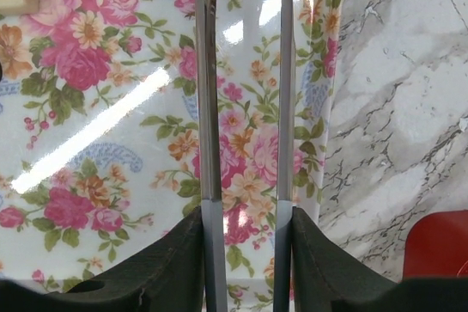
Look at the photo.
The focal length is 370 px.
Say whether the arm needs to shift left or right to align with the floral tray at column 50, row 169.
[1] left
[2] right
-> 1
Along the line the hand is pointing, how far ahead of the fingertips does the floral tray lie?
[1] 2.4 centimetres
[2] 9.0 centimetres
[3] 4.7 centimetres
[4] 17.2 centimetres
-> 3
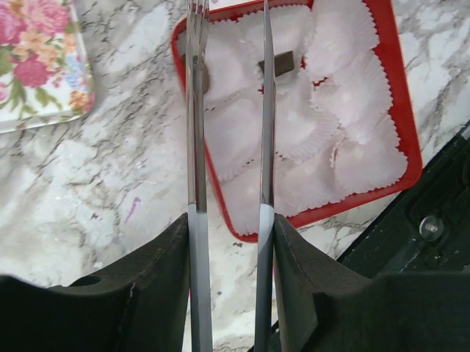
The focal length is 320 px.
Say whether the arm needs to shift left or right to align with the floral tray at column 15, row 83.
[1] right
[2] left
-> 2
Along the line the hand is pointing, how far ahead of the fingertips does the floral tray lie?
[1] 7.0 centimetres
[2] 14.8 centimetres
-> 2
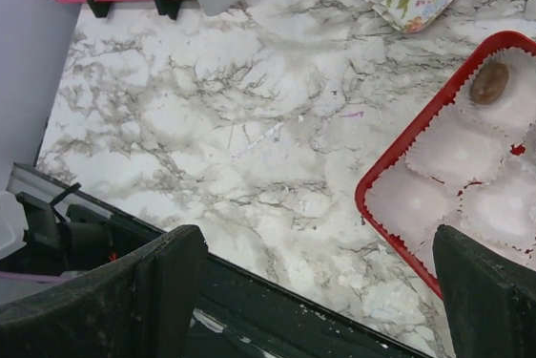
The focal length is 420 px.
Say whether the arm needs to shift left or right to align with the red box at column 505, row 40.
[1] right
[2] left
-> 1
Along the line the hand is pointing, how far ahead of the fingertips does the red box at column 505, row 40 lie?
[1] 20.7 centimetres
[2] 40.2 centimetres
[3] 10.7 centimetres
[4] 77.7 centimetres
-> 1
